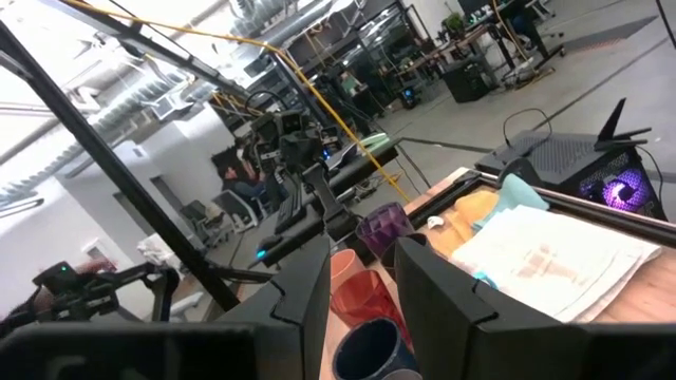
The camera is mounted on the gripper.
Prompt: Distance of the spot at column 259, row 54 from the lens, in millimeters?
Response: About 5346mm.

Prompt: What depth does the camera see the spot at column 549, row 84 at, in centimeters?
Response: 401.0cm.

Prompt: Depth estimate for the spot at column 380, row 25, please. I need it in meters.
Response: Maybe 5.821m.

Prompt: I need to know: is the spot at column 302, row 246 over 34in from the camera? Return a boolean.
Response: True

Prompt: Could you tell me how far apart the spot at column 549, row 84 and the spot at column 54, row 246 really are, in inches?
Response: It comes to 254.2in.

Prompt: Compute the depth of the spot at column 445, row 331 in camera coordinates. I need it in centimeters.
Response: The spot at column 445, row 331 sits about 7.2cm away.

